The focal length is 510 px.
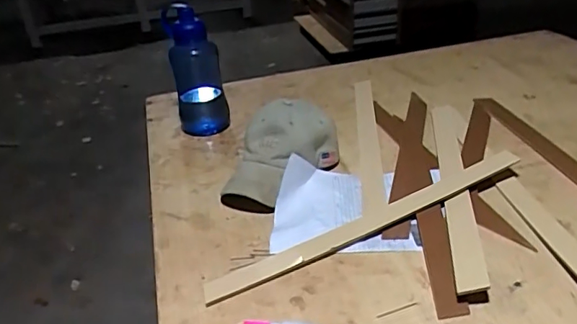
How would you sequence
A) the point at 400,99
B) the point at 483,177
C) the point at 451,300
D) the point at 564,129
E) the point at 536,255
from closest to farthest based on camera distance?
the point at 451,300 → the point at 536,255 → the point at 483,177 → the point at 564,129 → the point at 400,99

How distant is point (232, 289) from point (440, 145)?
1.629ft

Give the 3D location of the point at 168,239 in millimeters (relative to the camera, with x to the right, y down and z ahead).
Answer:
(-188, 121, 794)

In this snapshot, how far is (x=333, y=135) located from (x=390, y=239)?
10.19 inches

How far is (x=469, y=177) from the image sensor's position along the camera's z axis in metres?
0.826

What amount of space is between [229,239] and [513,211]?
0.445 metres

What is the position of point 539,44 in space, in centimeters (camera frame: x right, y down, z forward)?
(73.2, -34.4, 147.8)

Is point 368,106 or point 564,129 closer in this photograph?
point 564,129

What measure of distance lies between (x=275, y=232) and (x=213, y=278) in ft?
0.401

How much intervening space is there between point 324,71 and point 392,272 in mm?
758

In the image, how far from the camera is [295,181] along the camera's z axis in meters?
0.864

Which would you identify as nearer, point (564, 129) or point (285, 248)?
point (285, 248)

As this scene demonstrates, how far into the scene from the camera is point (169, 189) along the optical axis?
0.911 meters

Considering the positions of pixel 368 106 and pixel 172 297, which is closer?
pixel 172 297

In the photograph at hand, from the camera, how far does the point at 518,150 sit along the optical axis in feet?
3.075

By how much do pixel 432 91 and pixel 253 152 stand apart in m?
0.520

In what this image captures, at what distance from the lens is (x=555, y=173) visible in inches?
34.20

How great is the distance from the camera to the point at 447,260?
694mm

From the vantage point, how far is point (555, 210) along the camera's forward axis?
778 mm

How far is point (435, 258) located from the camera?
70.8 centimetres

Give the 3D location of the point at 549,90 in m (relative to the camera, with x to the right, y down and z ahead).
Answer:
(0.598, -0.164, 1.162)

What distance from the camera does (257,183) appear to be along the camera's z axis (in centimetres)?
83.7

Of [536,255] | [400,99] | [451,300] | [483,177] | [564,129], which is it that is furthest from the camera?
[400,99]
